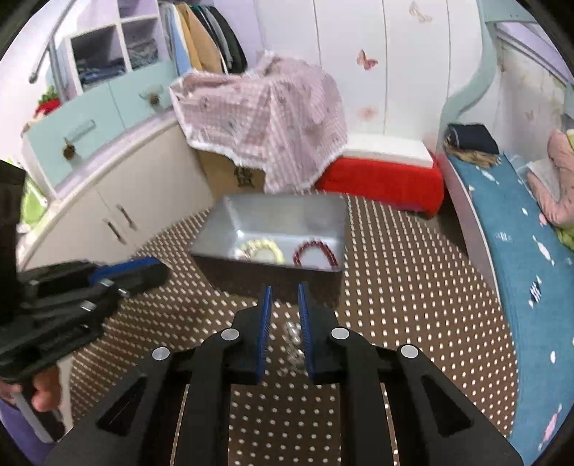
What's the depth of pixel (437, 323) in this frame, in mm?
177

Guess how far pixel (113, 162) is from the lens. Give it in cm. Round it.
57

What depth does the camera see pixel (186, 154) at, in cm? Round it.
89

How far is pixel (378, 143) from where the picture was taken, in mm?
1179

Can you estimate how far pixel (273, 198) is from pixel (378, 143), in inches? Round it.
47

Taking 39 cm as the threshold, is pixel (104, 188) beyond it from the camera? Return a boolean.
True

